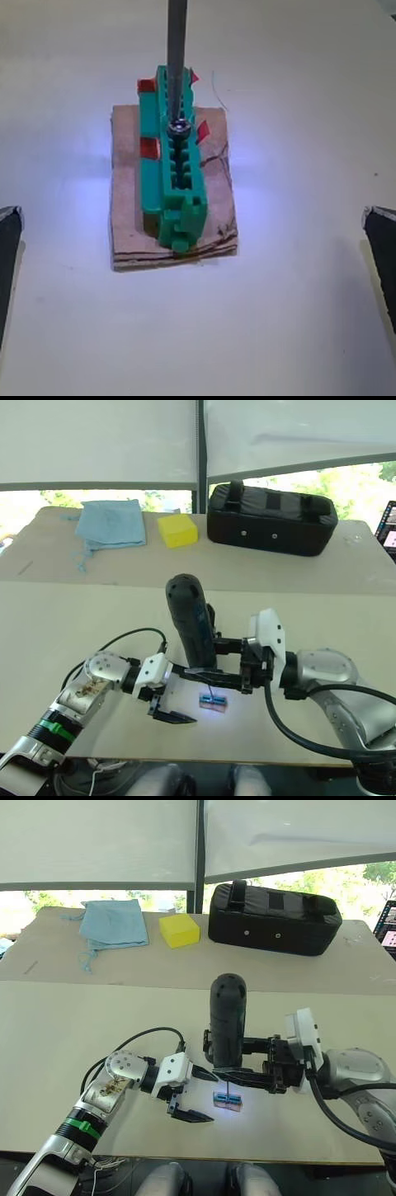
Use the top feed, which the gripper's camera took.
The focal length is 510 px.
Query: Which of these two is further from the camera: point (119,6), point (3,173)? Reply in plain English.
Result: From the camera's viewpoint, the farther of point (119,6) and point (3,173) is point (119,6).
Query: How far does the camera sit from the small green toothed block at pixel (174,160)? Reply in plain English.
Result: Relative to the camera, the small green toothed block at pixel (174,160) sits at a depth of 10.0 cm.
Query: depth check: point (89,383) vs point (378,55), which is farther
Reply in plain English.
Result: For point (89,383) versus point (378,55), the deeper object is point (378,55).
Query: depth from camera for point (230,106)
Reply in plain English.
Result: The distance between the lens and point (230,106) is 13.1 cm.
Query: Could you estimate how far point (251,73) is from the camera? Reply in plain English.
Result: Along the camera's viewing axis, point (251,73) is 14.2 cm out.
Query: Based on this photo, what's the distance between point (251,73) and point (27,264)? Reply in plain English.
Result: Between point (251,73) and point (27,264), the distance is 8.1 cm.
